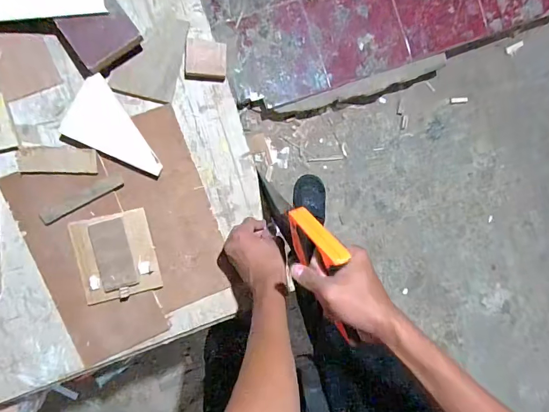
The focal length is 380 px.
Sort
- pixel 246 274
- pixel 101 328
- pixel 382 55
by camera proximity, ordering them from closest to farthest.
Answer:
pixel 246 274
pixel 101 328
pixel 382 55

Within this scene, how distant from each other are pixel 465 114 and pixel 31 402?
1.573 metres

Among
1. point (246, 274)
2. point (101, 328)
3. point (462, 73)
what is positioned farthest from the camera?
point (462, 73)

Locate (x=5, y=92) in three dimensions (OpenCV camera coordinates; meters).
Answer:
(-0.404, -0.171, 0.564)

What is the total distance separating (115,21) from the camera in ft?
1.787

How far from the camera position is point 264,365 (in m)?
0.404

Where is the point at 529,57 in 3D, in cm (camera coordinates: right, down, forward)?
(99.5, -58.0, 148.5)

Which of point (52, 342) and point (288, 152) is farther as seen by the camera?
point (288, 152)

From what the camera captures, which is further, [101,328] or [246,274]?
[101,328]

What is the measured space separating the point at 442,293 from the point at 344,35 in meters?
1.029

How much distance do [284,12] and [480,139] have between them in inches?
35.07

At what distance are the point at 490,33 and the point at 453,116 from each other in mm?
304

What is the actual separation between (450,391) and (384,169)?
1142 mm

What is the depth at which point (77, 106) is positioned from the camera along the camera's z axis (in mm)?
567

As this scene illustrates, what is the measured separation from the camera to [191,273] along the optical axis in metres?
0.615

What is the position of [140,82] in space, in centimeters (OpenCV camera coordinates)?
(-21.2, -19.6, 59.4)

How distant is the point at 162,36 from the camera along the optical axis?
23.49 inches

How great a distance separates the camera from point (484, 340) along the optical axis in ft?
4.917

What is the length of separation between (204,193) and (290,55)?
780mm

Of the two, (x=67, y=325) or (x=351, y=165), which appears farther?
(x=351, y=165)

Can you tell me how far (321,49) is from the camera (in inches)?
49.00

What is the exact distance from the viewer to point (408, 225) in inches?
56.96

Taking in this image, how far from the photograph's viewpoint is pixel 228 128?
0.626m
